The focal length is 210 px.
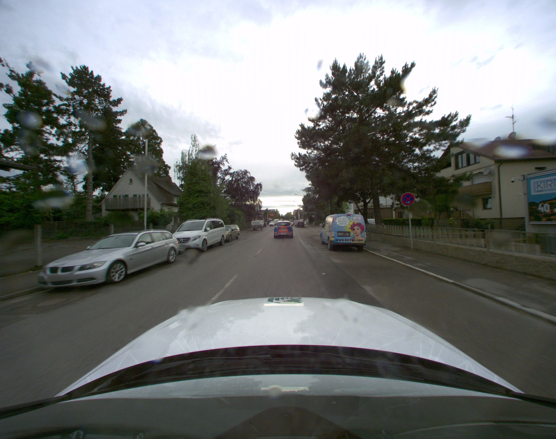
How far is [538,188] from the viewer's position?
45.7ft

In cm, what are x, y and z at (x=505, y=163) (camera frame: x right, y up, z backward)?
(2159, 520, -2004)

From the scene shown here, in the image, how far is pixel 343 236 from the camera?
33.2 ft

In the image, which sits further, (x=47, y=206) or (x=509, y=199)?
(x=47, y=206)

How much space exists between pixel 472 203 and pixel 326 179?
796 inches

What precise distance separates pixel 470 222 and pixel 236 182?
128ft

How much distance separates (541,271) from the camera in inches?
191

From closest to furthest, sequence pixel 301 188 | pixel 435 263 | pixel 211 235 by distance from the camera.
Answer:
pixel 435 263 → pixel 211 235 → pixel 301 188

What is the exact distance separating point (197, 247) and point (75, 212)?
4201 centimetres

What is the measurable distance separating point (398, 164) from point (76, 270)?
637 inches

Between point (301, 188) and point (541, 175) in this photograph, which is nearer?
point (541, 175)

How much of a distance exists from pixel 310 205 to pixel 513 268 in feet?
142

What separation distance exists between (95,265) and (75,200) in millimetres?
46024

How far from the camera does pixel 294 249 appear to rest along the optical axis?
1080cm

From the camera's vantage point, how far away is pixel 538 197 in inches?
547

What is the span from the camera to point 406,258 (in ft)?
24.7

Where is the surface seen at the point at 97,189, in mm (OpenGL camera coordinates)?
(-36119, 5556, -40862)

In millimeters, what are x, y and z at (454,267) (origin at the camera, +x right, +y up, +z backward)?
(4967, -1391, -5996)

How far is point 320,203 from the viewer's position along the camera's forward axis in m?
47.4

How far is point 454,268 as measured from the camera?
19.4 feet

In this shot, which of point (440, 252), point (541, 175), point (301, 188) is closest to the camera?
point (440, 252)

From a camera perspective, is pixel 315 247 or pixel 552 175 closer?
pixel 315 247

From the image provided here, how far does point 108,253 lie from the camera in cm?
586
